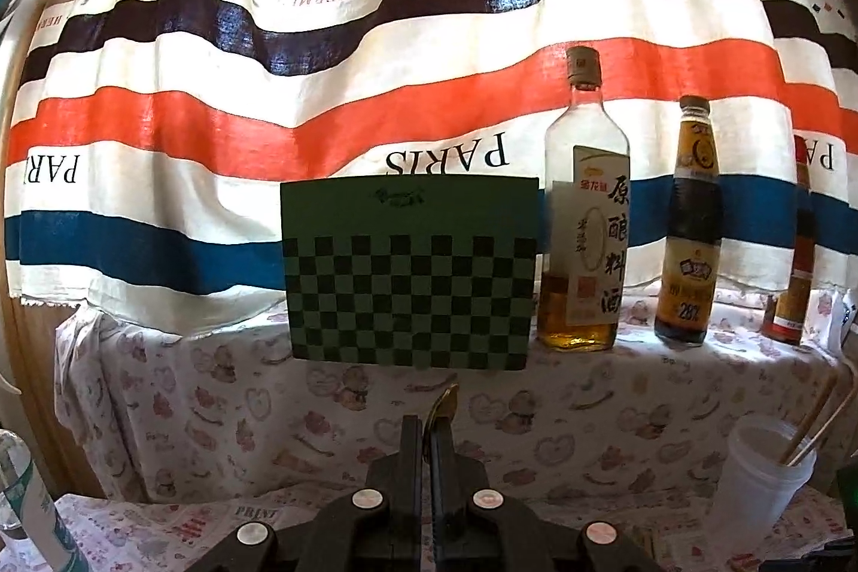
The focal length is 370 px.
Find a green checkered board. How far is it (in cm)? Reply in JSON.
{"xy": [410, 273], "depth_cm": 23.8}
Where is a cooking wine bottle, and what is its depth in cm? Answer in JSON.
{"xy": [587, 219], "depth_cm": 24.5}
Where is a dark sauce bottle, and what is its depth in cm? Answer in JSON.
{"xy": [691, 243], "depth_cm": 26.2}
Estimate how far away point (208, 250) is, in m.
0.30
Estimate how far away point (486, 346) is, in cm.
25.0
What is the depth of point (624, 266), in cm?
26.5
